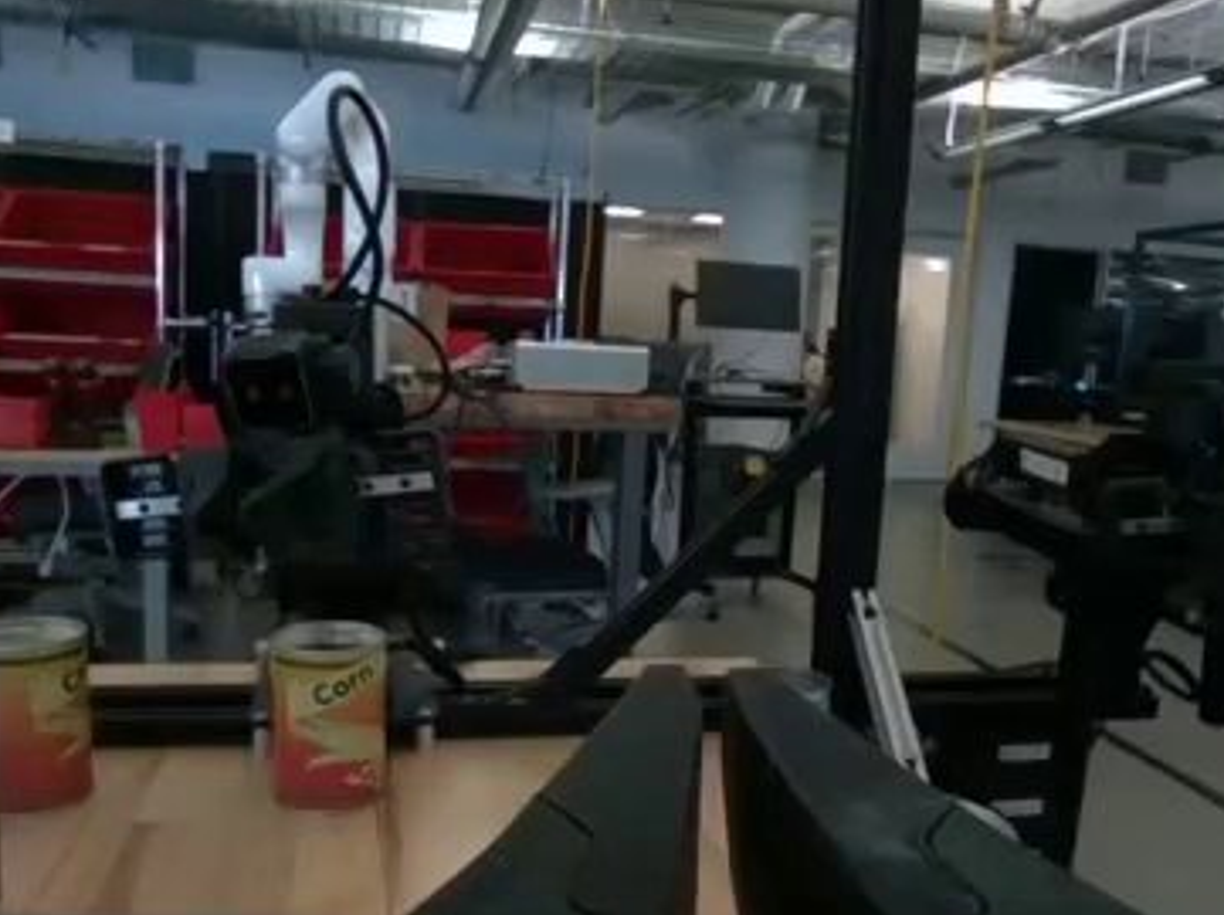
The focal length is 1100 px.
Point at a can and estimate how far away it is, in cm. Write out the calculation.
Position in the image: (323, 652)
Endpoints: (325, 621), (325, 804)
Apparent span = 804 - 621 = 183 px
Real span ≈ 11.0 cm
Distance from the camera = focal length * real span / apparent span = 1100 * 11.0 / 183 = 66.1 cm
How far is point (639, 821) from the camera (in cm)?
7.2
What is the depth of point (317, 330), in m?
0.62
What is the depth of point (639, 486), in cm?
271.3
